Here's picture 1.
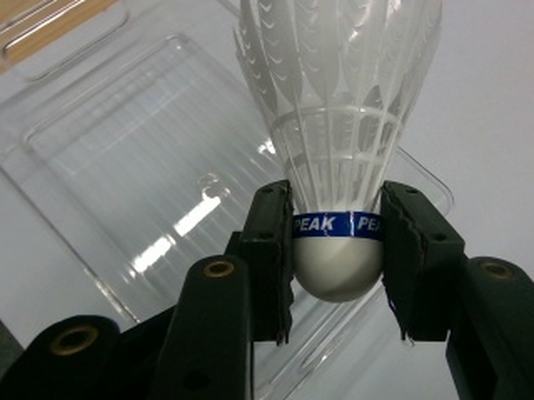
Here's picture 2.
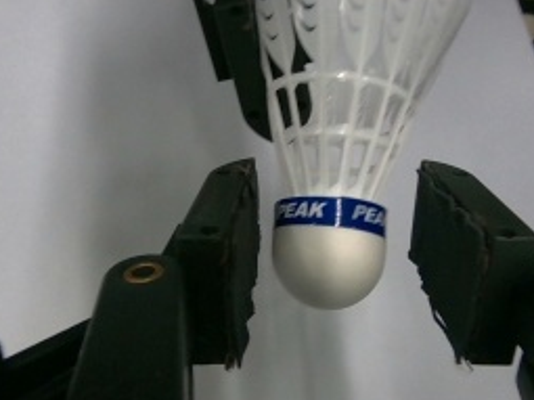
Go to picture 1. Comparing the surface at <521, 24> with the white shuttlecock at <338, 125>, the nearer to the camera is the white shuttlecock at <338, 125>.
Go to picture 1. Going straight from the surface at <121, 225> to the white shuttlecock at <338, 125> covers 208 millimeters.
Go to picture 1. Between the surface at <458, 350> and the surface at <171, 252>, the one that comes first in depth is the surface at <458, 350>.
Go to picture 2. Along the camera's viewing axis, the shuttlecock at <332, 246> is 83 millimeters out.
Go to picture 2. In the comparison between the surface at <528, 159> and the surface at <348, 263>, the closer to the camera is the surface at <348, 263>.
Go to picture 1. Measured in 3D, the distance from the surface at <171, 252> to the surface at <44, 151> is 121 millimeters.
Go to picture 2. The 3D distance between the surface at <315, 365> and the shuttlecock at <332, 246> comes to 109 millimeters.
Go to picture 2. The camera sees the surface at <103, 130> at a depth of 225 millimeters.
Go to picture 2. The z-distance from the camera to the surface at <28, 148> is 228 millimeters.
